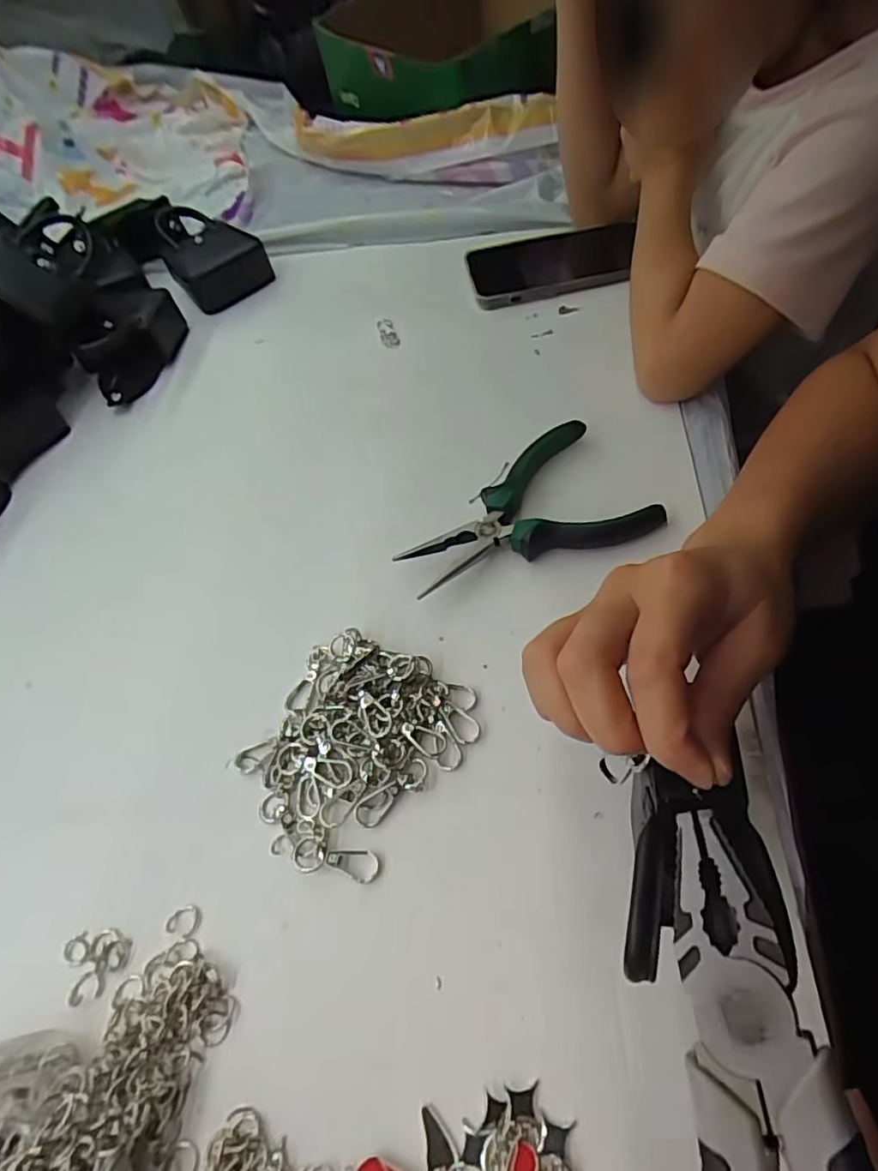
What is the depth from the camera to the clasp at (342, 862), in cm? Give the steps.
Edge pixels: (293, 852), (381, 870)
True size parallel to the image plane ≈ 4.1 cm
Size in the image = √((381 - 293)² + (870 - 852)²) = 90 px
Focal length ≈ 590 px
Depth = focal length · true size / size in the image = 590 · 4.1 / 90 = 26.9 cm
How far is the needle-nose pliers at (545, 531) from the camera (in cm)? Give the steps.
Edge pixels: (393, 560), (665, 510)
True size parallel to the image plane ≈ 16.9 cm
Size in the image = √((665 - 393)² + (560 - 510)²) = 277 px
Depth = focal length · true size / size in the image = 590 · 16.9 / 277 = 36.0 cm
